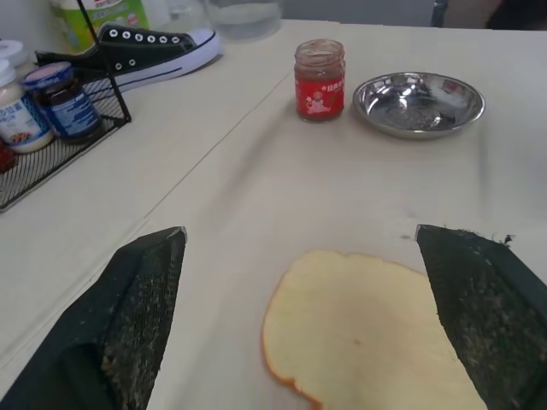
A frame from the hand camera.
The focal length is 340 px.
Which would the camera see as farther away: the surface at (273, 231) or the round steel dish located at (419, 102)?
the round steel dish located at (419, 102)
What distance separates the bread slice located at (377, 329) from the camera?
20.8 cm
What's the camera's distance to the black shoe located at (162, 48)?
52.4 cm
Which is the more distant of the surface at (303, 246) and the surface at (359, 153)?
the surface at (359, 153)
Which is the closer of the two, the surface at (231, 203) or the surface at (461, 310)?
the surface at (461, 310)
